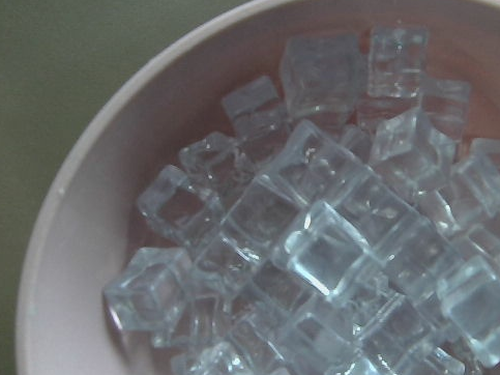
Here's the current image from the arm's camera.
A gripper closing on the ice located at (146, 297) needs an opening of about 2.7cm.
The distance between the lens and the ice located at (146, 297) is 16.1cm.
